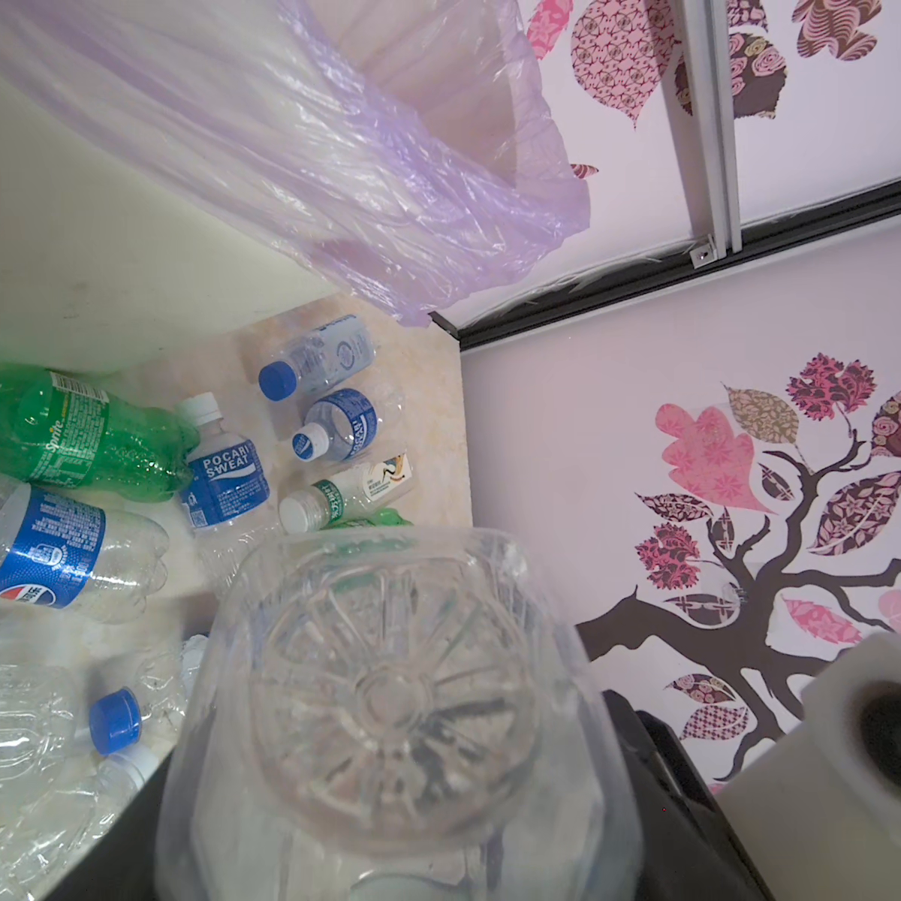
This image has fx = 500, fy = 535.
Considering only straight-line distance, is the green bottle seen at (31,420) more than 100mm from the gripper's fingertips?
Yes.
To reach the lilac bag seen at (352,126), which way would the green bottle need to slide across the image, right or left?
Right.
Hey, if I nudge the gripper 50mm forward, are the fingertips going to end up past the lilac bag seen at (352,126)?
No.
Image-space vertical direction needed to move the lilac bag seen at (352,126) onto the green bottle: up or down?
Down.
